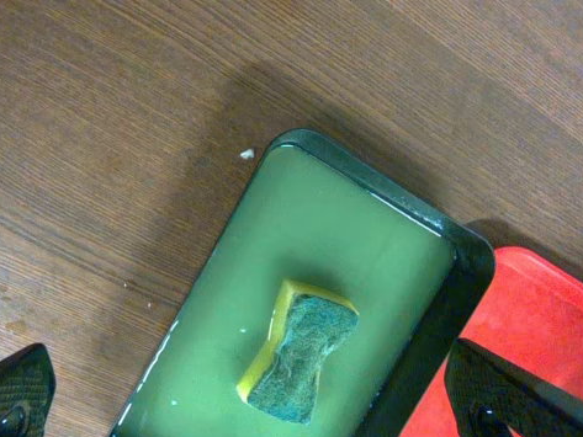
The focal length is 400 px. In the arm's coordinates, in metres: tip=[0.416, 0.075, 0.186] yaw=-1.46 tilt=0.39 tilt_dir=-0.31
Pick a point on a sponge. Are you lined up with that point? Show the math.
Sponge: pixel (316, 315)
Where the gripper would land: (206, 241)
Gap right in the image: about 0.074 m
Gap up in the image: about -0.049 m
Image right, in the arm's axes = (cos(yaw), sin(yaw)) = (cos(-1.46), sin(-1.46)) = (0.111, -0.994)
Image up, in the arm's axes = (-sin(yaw), cos(yaw)) = (0.994, 0.111)
Move = gap right * image right + gap up * image up = 0.074 * (0.111, -0.994) + (-0.049) * (0.994, 0.111) = (-0.040, -0.079) m
Goal = tip + move = (0.416, 0.075) + (-0.040, -0.079) = (0.376, -0.004) m
Length of the move = sqrt((-0.040)^2 + (-0.079)^2) = 0.089 m
Lined up (within 0.02 m)? 0.089 >= 0.02, so no
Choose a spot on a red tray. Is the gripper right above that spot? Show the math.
Red tray: pixel (542, 320)
Where the gripper would land: (206, 241)
Gap right in the image: about 0.289 m
Gap up in the image: about -0.073 m
Image right, in the arm's axes = (cos(yaw), sin(yaw)) = (cos(-1.46), sin(-1.46)) = (0.111, -0.994)
Image up, in the arm's axes = (-sin(yaw), cos(yaw)) = (0.994, 0.111)
Move = gap right * image right + gap up * image up = 0.289 * (0.111, -0.994) + (-0.073) * (0.994, 0.111) = (-0.040, -0.295) m
Goal = tip + move = (0.416, 0.075) + (-0.040, -0.295) = (0.376, -0.220) m
Length of the move = sqrt((-0.040)^2 + (-0.295)^2) = 0.298 m
Lined up (within 0.02 m)? 0.298 >= 0.02, so no
